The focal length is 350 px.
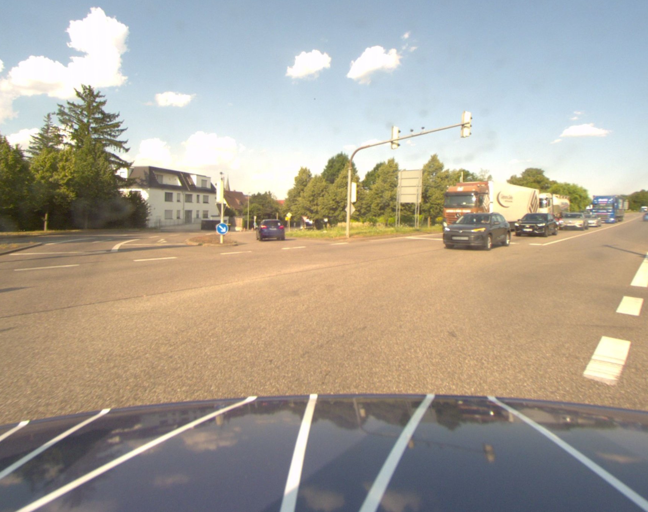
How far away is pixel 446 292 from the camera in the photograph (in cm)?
776

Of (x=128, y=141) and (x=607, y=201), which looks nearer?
(x=128, y=141)

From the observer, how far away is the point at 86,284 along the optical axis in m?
8.22

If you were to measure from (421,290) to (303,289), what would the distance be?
2667mm

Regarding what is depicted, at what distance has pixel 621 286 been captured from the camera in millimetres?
8485

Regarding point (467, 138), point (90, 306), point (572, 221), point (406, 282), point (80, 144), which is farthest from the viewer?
point (80, 144)

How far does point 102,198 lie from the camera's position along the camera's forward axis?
35.6 meters

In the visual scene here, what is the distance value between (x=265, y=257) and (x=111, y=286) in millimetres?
6031

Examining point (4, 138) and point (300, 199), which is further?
point (300, 199)

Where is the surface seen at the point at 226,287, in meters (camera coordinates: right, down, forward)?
(-2.26, 0.71, 8.05)

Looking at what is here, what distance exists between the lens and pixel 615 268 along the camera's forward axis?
11089 mm

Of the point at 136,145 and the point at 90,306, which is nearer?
the point at 90,306

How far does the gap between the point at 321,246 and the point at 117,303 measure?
1184 centimetres

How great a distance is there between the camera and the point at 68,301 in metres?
6.65

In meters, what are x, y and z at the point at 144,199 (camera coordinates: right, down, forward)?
(-25.08, -7.97, 47.31)

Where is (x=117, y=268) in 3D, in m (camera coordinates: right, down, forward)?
(-6.30, 0.36, 10.45)

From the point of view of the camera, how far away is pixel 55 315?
5794mm

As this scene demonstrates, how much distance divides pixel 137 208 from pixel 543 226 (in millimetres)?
46131

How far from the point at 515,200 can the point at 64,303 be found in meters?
30.7

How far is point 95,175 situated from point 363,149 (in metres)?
31.6

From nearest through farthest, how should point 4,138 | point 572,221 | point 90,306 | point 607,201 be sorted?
point 90,306, point 4,138, point 572,221, point 607,201

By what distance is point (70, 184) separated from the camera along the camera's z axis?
1246 inches

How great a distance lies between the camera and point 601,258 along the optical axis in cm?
1349
